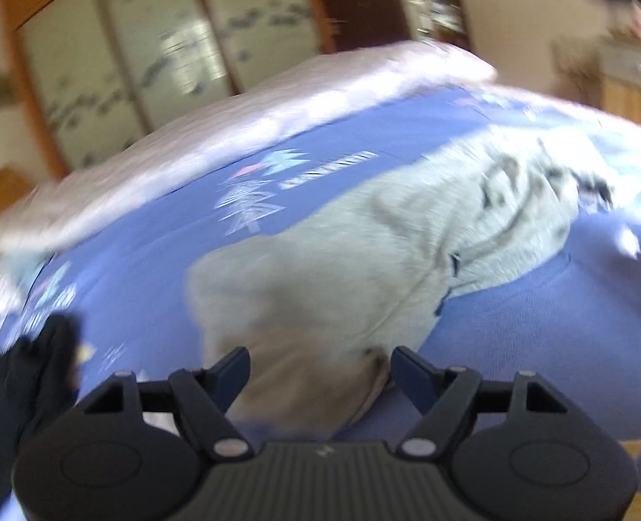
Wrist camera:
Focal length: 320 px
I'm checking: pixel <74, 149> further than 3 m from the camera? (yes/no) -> No.
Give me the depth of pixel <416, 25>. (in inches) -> 84.4 in or so.
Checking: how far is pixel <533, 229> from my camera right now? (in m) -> Its depth is about 0.211 m.
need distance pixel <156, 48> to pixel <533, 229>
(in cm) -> It's about 224.7 cm.
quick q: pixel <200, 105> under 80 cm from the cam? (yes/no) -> No.
